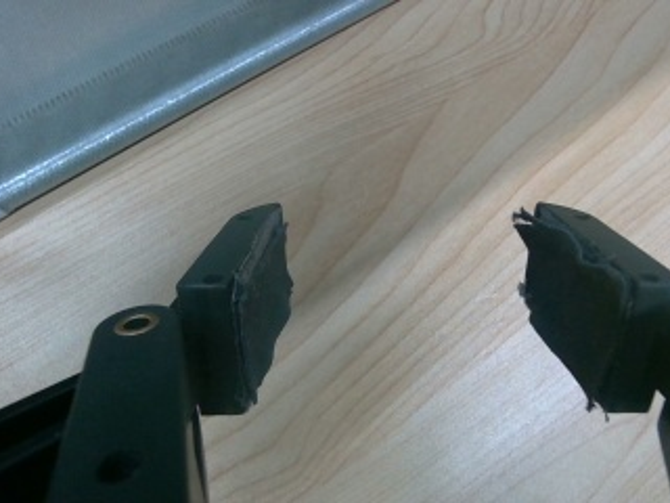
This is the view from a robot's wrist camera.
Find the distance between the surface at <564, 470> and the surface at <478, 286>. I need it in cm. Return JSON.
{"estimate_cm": 6.7}
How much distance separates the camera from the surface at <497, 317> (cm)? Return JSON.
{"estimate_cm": 15.5}
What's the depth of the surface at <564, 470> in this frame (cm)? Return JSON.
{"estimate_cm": 14.3}
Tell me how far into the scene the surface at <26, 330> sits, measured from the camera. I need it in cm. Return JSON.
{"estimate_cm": 15.5}
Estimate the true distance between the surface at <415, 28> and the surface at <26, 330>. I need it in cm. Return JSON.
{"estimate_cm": 17.8}
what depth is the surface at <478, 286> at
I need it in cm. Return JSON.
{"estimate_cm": 15.7}
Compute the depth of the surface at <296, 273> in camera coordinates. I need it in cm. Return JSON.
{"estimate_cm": 15.9}
